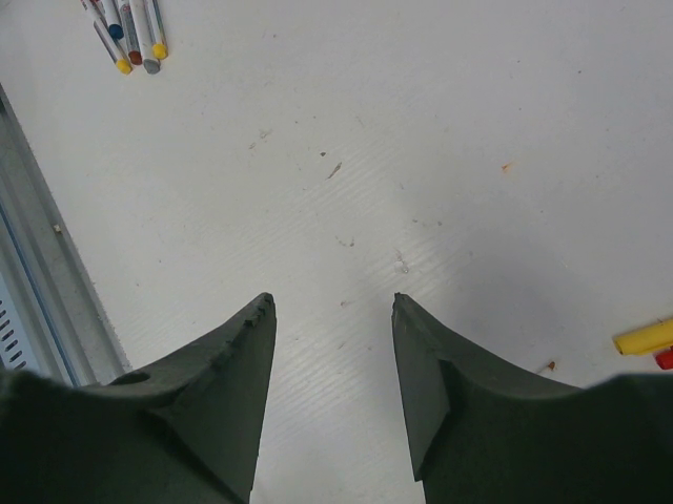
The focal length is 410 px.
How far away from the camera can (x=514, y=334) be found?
261 millimetres

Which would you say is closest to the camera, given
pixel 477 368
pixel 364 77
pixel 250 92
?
pixel 477 368

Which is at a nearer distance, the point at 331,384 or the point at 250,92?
the point at 331,384

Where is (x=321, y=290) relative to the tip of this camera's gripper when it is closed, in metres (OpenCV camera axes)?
(-0.011, 0.008, 0.150)

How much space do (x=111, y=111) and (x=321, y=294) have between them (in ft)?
0.848

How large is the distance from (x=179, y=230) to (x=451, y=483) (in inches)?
12.06

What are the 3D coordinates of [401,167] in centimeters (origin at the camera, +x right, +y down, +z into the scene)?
(4.5, -6.2, 29.0)

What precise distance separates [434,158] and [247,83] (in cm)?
16.5

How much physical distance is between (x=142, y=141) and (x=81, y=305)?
0.510 feet

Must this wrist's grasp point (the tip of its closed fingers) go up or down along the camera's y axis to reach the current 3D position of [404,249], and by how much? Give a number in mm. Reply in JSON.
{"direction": "up", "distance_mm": 22}

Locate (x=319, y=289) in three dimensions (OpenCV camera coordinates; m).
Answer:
(-0.014, 0.025, 0.300)

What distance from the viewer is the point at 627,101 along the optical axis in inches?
9.99

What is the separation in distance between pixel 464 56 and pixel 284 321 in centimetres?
22.9

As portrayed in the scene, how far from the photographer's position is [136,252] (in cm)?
34.7

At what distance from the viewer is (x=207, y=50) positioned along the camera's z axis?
1.129ft

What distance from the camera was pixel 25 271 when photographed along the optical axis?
383mm

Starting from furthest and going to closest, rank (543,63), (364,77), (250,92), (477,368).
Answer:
(250,92) → (364,77) → (543,63) → (477,368)

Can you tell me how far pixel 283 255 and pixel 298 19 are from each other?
0.189 meters

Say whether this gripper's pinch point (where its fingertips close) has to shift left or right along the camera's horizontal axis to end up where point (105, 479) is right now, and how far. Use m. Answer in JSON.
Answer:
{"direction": "left", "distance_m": 0.025}

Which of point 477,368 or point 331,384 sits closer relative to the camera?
point 477,368

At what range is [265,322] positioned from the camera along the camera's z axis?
0.126m

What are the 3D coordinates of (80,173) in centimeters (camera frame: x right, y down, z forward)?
(-23.6, -7.4, 37.1)

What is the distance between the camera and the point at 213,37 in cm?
34.4

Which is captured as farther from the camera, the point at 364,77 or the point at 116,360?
the point at 116,360

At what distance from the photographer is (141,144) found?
0.355m

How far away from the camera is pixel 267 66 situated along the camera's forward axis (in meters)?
0.327

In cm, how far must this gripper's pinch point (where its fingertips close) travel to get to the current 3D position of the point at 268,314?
2.6
